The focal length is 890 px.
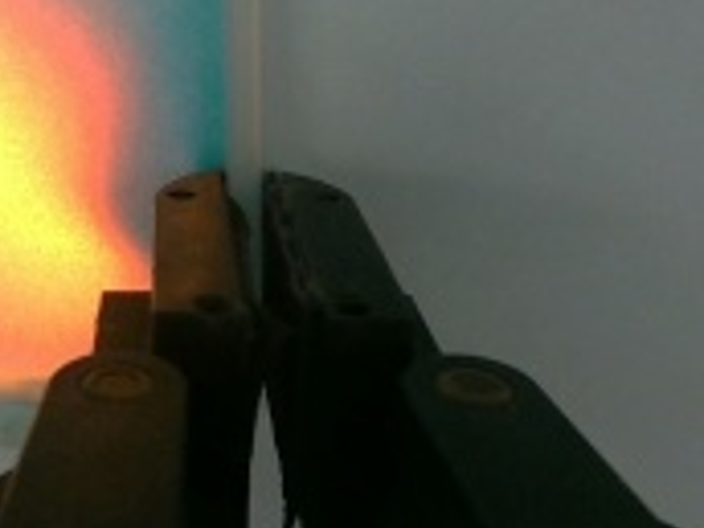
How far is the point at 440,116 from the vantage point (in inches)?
4.16

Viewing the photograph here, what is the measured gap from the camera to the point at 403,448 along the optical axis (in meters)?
0.071

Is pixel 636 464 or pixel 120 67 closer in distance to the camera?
pixel 120 67

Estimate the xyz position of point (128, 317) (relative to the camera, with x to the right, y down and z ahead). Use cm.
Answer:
(-2.0, 0.5, 7.7)

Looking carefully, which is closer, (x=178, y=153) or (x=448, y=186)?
(x=178, y=153)

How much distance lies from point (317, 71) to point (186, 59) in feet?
0.060

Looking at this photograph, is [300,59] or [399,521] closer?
[399,521]

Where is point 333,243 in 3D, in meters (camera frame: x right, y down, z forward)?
(-0.002, -0.002, 0.081)

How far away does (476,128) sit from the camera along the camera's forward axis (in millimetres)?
107

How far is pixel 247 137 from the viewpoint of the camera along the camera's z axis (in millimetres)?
91

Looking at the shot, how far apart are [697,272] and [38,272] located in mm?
77

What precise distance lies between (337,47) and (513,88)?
2.0 cm

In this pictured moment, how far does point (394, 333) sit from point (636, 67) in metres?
0.052

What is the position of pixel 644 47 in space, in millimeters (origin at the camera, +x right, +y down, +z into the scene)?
(32, -24, 105)

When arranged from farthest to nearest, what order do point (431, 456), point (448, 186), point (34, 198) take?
point (448, 186)
point (34, 198)
point (431, 456)

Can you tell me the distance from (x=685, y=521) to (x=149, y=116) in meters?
0.087

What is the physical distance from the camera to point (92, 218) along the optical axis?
0.286 ft

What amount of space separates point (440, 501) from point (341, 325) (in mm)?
15

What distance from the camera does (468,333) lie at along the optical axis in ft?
0.379

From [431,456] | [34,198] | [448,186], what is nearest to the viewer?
[431,456]

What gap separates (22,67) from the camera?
0.271 feet

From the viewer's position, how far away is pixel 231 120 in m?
0.089

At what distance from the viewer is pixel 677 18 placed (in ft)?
0.343
